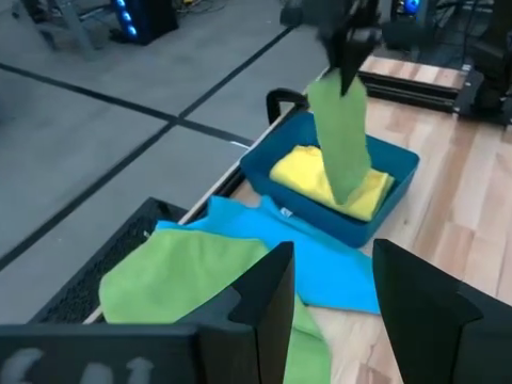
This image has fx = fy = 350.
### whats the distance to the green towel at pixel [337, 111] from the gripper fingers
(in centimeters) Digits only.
36.9

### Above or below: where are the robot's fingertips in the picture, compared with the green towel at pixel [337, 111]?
below

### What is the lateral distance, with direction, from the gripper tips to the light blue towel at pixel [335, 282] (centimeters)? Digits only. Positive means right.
+3.9

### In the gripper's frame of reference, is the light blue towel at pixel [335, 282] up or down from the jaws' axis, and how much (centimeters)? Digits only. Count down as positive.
+22.4

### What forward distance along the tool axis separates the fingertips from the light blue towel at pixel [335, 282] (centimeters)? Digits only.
31.6

